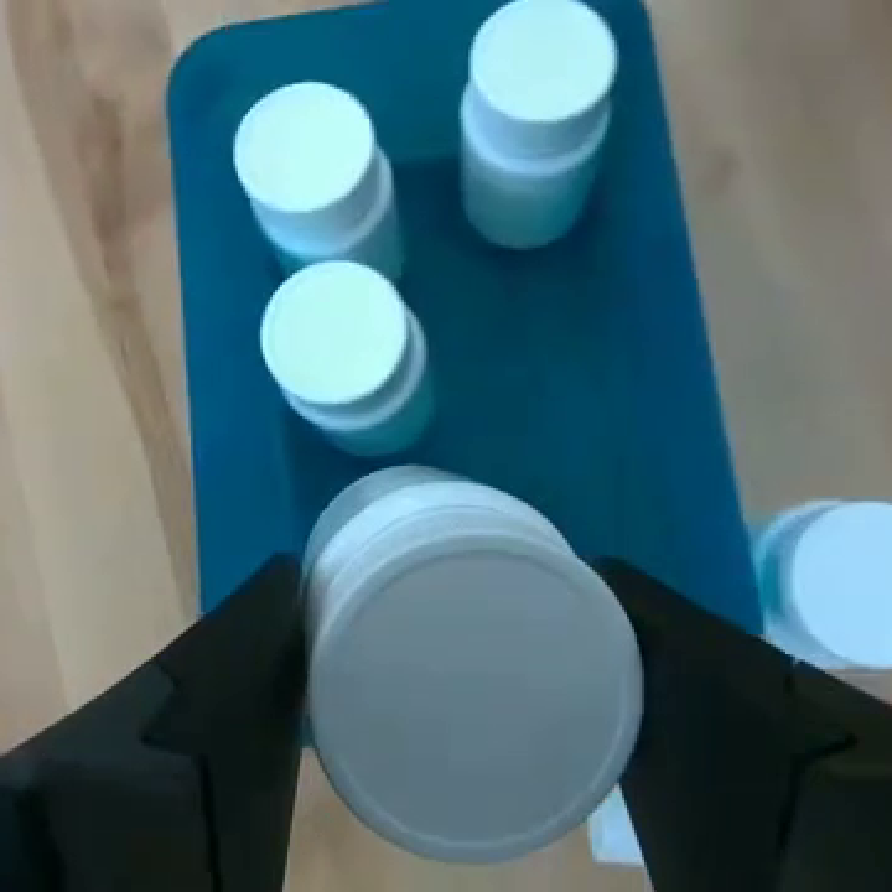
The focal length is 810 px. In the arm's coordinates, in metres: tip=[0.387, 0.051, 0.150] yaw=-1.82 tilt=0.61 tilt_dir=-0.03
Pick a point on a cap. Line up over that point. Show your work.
Cap: at (476, 677)
Where the gripper would land: (450, 598)
Error right in the picture ≈ 0.005 m
Error up in the picture ≈ -0.010 m
Picture right, in the arm's axes = (cos(yaw), sin(yaw)) = (cos(-1.82), sin(-1.82)) = (-0.247, -0.969)
Picture up, in the arm's axes = (-sin(yaw), cos(yaw)) = (0.969, -0.247)
Move = error right × picture right + error up × picture up = 0.005 × (-0.247, -0.969) + (-0.010) × (0.969, -0.247) = (-0.011, -0.002) m
New position = tip + move = (0.387, 0.051) + (-0.011, -0.002) = (0.376, 0.049) m
Distance to move = √((-0.011)² + (-0.002)²) = 0.011 m
Lined up already (within 0.02 m)? 0.011 < 0.02, so yes
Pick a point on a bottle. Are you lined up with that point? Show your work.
Bottle: at (543, 53)
Where the gripper would land: (450, 598)
Error right in the picture ≈ 0.023 m
Error up in the picture ≈ 0.136 m
Picture right, in the arm's axes = (cos(yaw), sin(yaw)) = (cos(-1.82), sin(-1.82)) = (-0.247, -0.969)
Picture up, in the arm's axes = (-sin(yaw), cos(yaw)) = (0.969, -0.247)
Move = error right × picture right + error up × picture up = 0.023 × (-0.247, -0.969) + 0.136 × (0.969, -0.247) = (0.126, -0.056) m
New position = tip + move = (0.387, 0.051) + (0.126, -0.056) = (0.513, -0.005) m
Distance to move = √(0.126² + (-0.056)²) = 0.138 m
Lined up (within 0.02 m)? 0.138 ≥ 0.02, so no
